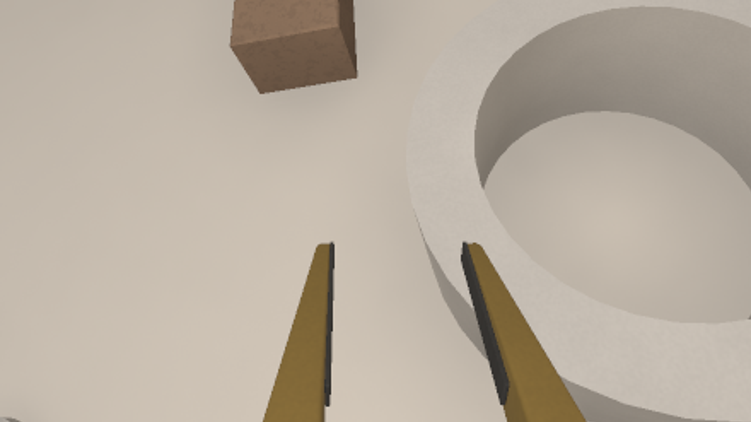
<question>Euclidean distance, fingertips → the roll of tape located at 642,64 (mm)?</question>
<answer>Approximately 96 millimetres.</answer>
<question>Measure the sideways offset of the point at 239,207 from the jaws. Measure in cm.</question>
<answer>Close to 4.7 centimetres to the left.</answer>
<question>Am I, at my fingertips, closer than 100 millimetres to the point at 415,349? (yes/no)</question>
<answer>Yes.</answer>
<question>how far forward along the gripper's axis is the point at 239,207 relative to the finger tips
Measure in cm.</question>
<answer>7.1 centimetres in the pointing direction.</answer>
